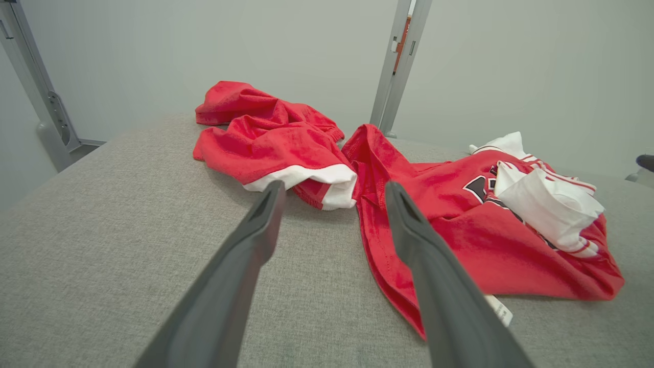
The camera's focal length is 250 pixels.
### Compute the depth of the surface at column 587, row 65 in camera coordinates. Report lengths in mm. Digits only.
656

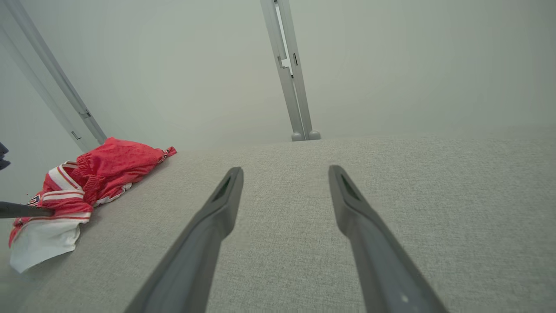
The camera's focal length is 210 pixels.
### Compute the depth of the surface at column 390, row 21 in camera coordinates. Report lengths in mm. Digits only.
549

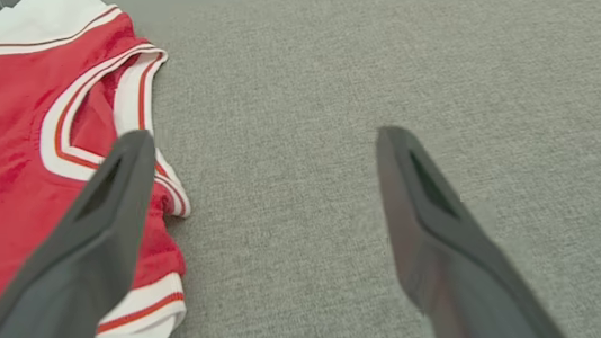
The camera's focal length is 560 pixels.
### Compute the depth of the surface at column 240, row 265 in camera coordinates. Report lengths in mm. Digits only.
245

